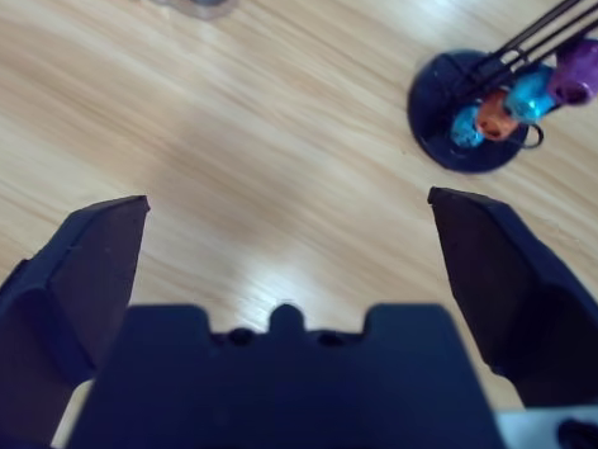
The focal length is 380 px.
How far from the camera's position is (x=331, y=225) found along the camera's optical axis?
12.05 inches

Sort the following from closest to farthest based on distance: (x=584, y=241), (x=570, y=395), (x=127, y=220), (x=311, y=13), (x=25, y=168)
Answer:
(x=570, y=395), (x=127, y=220), (x=25, y=168), (x=311, y=13), (x=584, y=241)

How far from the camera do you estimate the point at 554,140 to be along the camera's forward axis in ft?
1.136

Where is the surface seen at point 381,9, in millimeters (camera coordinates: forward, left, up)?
(327, -72, 188)

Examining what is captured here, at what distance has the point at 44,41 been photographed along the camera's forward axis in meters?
0.277

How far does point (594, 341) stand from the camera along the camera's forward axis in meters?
0.067

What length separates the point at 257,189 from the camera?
29.8cm

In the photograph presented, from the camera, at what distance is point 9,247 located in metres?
0.264

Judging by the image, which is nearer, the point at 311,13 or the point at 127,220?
the point at 127,220

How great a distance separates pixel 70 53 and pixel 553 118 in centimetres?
41.5

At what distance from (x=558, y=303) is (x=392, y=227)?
0.241 meters

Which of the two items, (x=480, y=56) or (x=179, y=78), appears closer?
(x=179, y=78)

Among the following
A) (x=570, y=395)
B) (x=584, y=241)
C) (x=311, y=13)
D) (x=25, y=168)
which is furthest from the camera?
(x=584, y=241)

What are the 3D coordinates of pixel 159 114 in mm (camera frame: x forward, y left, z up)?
(288, 109, 86)

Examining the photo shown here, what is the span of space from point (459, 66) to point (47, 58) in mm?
332

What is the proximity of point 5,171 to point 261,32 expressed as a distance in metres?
0.224

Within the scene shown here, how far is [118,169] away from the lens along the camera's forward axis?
0.920 ft

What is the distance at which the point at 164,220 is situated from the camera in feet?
0.931

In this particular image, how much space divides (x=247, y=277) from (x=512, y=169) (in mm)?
249

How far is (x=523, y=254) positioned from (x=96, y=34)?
32.7cm

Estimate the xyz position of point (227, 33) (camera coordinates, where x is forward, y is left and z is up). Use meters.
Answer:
(0.302, 0.058, 0.156)

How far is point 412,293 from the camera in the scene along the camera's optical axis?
1.032ft

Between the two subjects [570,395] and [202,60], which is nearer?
[570,395]
